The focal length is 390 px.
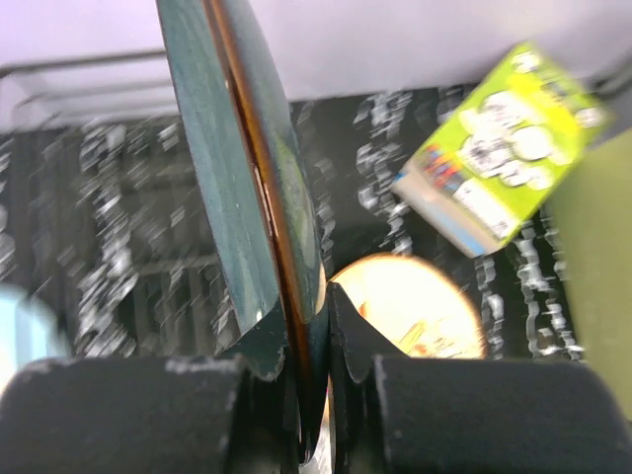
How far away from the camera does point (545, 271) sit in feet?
1.501

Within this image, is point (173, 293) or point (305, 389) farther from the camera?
point (173, 293)

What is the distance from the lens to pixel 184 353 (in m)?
0.424

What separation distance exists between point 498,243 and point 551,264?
12.2 centimetres

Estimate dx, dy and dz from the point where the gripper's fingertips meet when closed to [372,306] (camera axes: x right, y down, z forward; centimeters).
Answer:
(6.1, 5.3, 28.2)

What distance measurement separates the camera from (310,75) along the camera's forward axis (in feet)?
1.425

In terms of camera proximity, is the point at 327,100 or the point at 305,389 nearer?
the point at 305,389

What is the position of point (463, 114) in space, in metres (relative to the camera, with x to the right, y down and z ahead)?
(0.152, -0.135, 0.408)

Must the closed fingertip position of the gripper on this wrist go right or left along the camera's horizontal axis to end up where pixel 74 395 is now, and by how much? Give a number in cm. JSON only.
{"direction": "left", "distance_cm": 1.9}

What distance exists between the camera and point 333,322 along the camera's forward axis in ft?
0.336

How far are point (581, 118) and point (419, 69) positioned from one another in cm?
18.5

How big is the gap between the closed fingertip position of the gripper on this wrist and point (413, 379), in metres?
0.116

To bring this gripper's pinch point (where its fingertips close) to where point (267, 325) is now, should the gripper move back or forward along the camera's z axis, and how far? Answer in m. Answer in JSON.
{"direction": "back", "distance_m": 0.050}

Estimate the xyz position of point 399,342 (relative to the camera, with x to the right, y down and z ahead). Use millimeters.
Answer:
(88, 111, 425)

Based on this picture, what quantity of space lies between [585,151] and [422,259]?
20.3 centimetres

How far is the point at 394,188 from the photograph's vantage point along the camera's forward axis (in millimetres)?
462

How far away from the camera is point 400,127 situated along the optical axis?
48.1 centimetres

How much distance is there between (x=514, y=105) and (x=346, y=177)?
7.85 inches

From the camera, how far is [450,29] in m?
0.386

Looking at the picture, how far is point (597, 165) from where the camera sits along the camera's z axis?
15.09 inches

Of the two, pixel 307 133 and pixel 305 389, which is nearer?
pixel 305 389

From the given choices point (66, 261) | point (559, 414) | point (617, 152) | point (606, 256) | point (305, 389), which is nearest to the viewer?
point (559, 414)

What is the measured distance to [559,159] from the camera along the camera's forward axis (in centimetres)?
40.7

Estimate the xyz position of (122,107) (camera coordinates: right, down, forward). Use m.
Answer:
(-0.227, -0.154, 0.441)

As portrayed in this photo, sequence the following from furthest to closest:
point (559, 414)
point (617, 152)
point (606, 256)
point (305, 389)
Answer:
point (606, 256)
point (617, 152)
point (305, 389)
point (559, 414)

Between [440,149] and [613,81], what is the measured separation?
0.305m

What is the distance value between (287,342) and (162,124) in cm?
45.3
